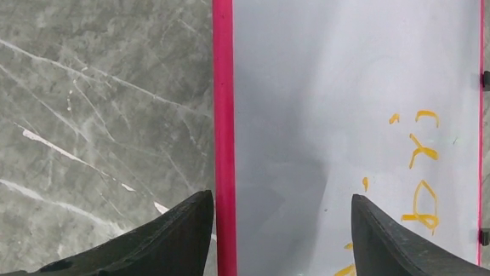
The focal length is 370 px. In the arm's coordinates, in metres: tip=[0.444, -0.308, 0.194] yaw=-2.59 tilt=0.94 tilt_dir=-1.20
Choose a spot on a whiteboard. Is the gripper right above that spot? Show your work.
Whiteboard: pixel (349, 37)
Going straight down, the gripper lands at: (277, 199)
Offset right in the picture ≈ 0.039 m
Offset up in the picture ≈ 0.081 m
Picture right, in the arm's axes = (cos(yaw), sin(yaw)) = (cos(-2.59), sin(-2.59)) = (-0.852, -0.524)
Picture up, in the arm's axes = (-sin(yaw), cos(yaw)) = (0.524, -0.852)
Move = offset right × picture right + offset up × picture up = 0.039 × (-0.852, -0.524) + 0.081 × (0.524, -0.852) = (0.009, -0.089) m
New position = tip + move = (0.444, -0.308) + (0.009, -0.089) = (0.453, -0.397) m
Length of the move = √(0.009² + (-0.089)²) = 0.089 m
Lined up (within 0.02 m)? 0.089 ≥ 0.02, so no
